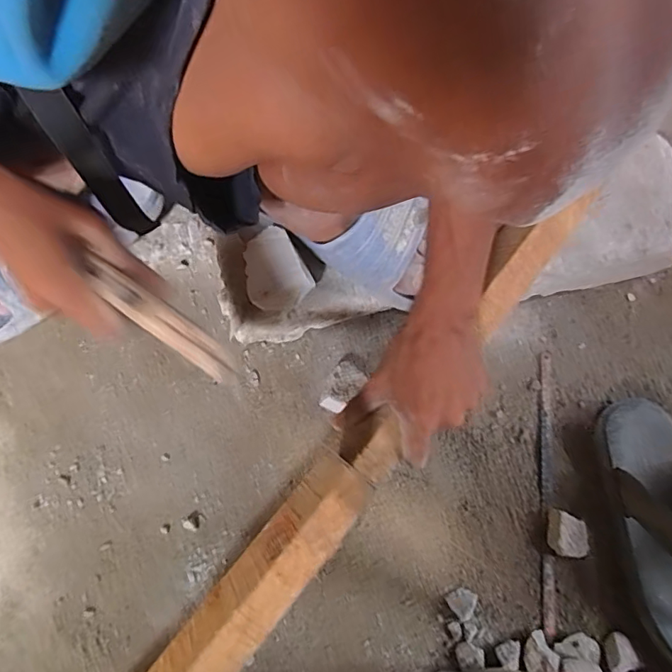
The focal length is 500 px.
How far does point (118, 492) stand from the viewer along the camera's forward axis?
0.514 metres

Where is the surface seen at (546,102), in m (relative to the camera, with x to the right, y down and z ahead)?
(0.046, -0.051, 0.109)

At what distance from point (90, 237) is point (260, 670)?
40.5 centimetres

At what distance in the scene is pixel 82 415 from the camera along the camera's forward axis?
54.1 centimetres

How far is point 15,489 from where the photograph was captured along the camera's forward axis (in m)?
0.512

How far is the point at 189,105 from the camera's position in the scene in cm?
25.5

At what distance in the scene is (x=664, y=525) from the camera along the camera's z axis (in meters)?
0.464

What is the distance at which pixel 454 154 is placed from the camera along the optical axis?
0.126m

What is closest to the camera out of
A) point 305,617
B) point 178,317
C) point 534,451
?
point 178,317

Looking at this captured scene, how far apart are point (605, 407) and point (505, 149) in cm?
50.6

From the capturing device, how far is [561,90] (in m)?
0.107

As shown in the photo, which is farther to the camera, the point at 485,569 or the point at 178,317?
the point at 485,569

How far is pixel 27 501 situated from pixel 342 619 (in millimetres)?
339

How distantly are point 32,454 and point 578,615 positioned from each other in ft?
1.893

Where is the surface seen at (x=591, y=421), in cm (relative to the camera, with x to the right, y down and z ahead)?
(27.6, 9.2, 53.6)

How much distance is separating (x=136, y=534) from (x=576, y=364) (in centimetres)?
51.1

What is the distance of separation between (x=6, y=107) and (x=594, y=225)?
549 millimetres

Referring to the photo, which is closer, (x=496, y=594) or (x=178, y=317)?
(x=178, y=317)

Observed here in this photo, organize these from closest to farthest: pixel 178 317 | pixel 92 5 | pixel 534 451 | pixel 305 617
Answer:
pixel 92 5 → pixel 178 317 → pixel 305 617 → pixel 534 451

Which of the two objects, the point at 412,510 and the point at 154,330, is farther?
the point at 412,510

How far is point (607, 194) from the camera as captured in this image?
0.560 metres

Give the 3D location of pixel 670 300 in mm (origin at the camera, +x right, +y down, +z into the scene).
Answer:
(409, -43, 606)

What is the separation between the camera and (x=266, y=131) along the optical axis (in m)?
0.199
